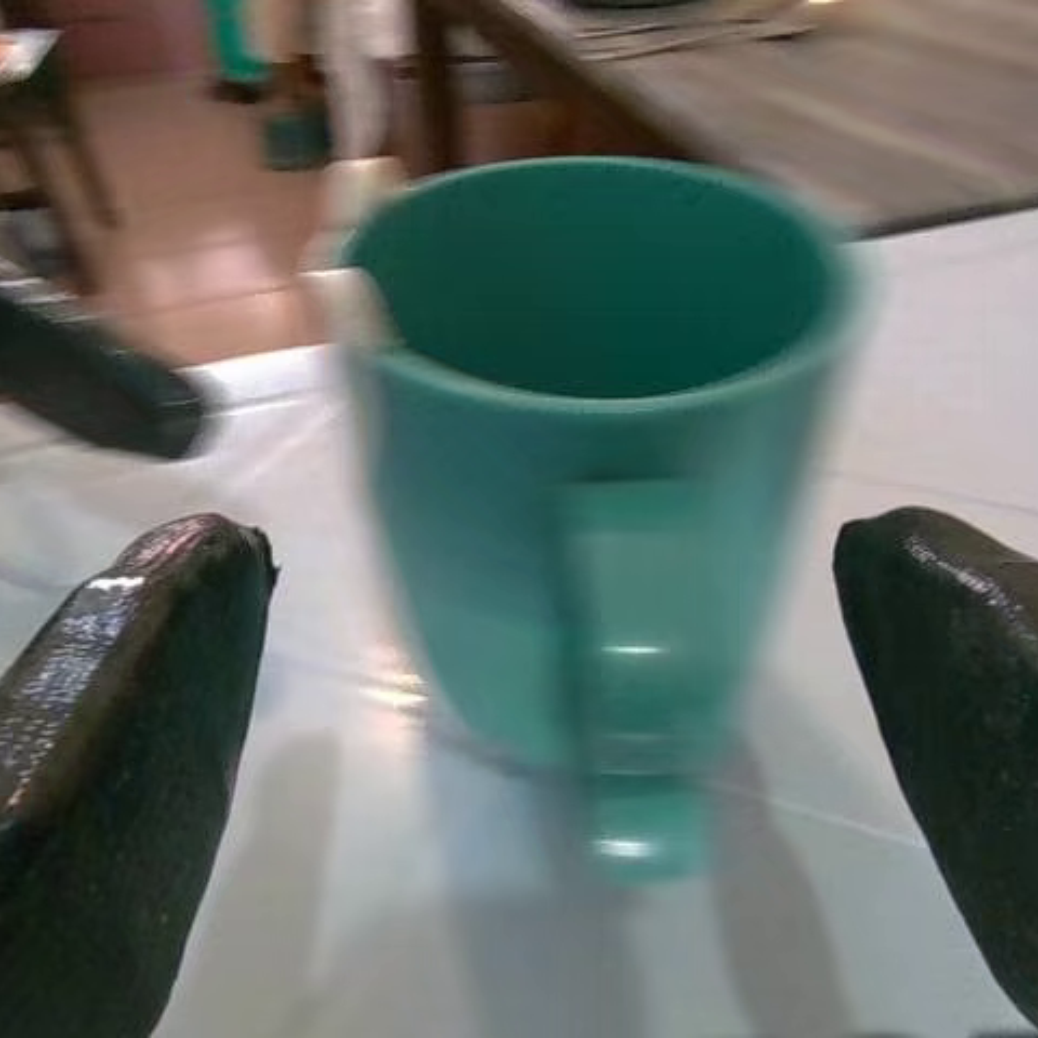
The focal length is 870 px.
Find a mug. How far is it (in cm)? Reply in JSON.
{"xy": [597, 444], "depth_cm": 9.5}
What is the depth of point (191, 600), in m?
0.077
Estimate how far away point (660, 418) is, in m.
0.093
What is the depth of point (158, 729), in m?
0.069
